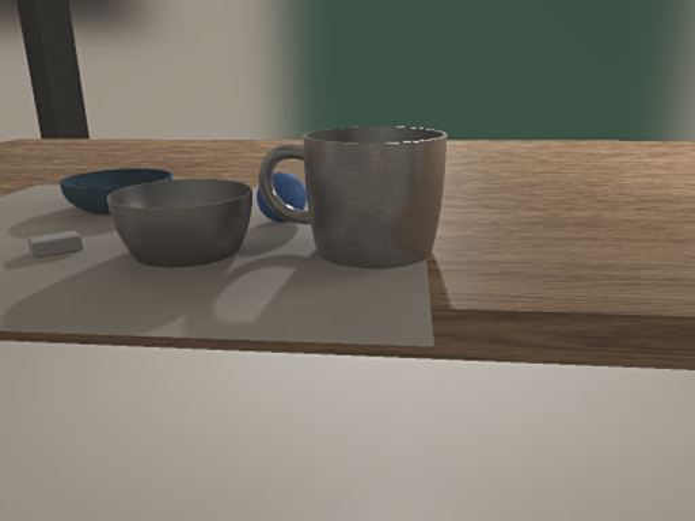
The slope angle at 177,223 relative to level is 83 degrees.
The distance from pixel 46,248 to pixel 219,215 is 0.128 metres.
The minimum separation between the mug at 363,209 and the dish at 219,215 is 0.007 metres.
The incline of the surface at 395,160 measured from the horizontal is 90 degrees.
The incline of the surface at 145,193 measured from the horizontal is 85 degrees.
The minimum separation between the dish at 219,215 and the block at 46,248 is 0.032 metres.
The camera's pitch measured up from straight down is 71 degrees.
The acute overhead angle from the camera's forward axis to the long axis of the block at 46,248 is 54 degrees.
